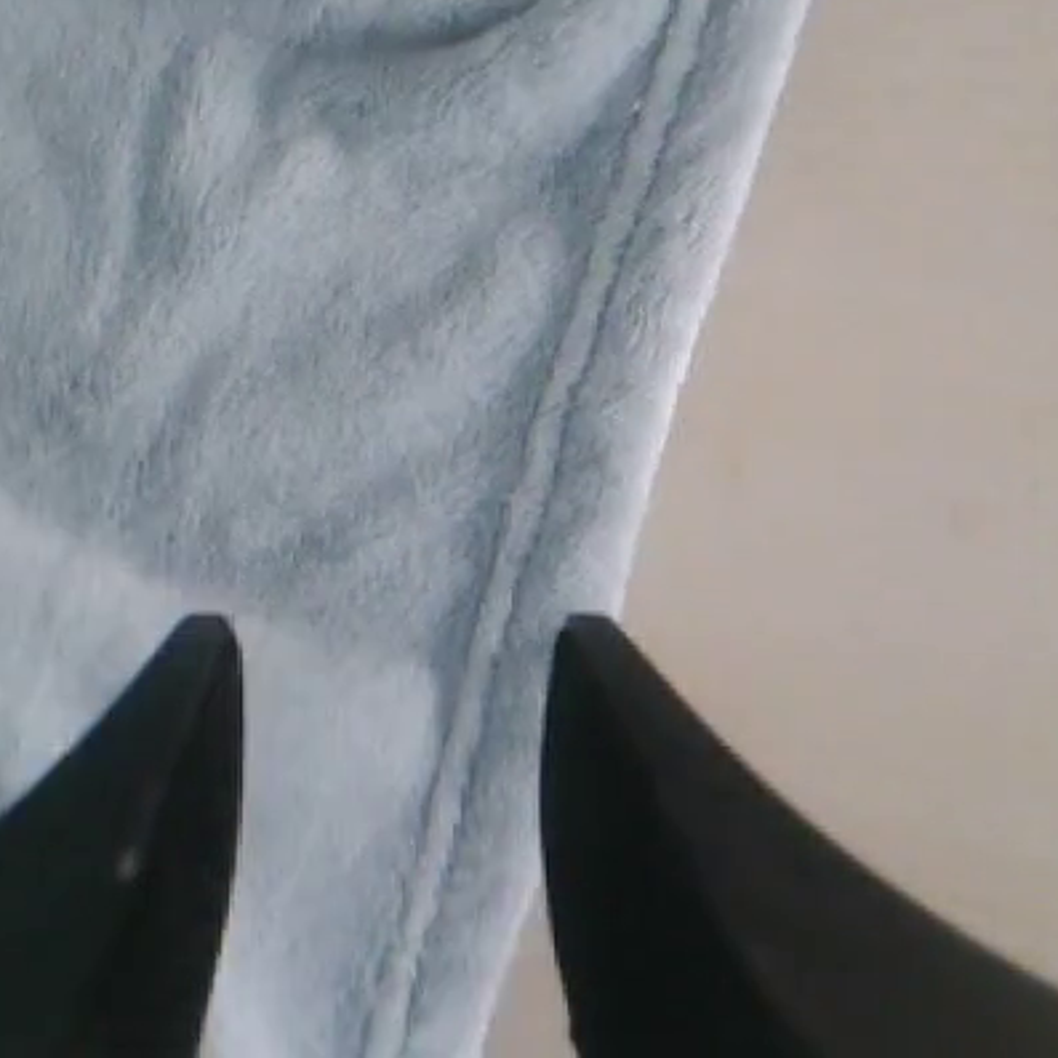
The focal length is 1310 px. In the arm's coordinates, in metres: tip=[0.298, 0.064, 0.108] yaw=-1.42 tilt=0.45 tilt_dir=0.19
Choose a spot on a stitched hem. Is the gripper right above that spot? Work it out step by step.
Stitched hem: at (582, 393)
Where the gripper would land: (400, 602)
Offset right in the image ≈ 0.032 m
Offset up in the image ≈ 0.038 m
Image right, in the arm's axes = (cos(yaw), sin(yaw)) = (cos(-1.42), sin(-1.42)) = (0.150, -0.989)
Image up, in the arm's axes = (-sin(yaw), cos(yaw)) = (0.989, 0.150)
Move = offset right * image right + offset up * image up = 0.032 * (0.150, -0.989) + 0.038 * (0.989, 0.150) = (0.042, -0.026) m
New position = tip + move = (0.298, 0.064) + (0.042, -0.026) = (0.340, 0.038) m
Distance to move = sqrt(0.042^2 + (-0.026)^2) = 0.049 m
Lined up (within 0.02 m)? 0.049 >= 0.02, so no
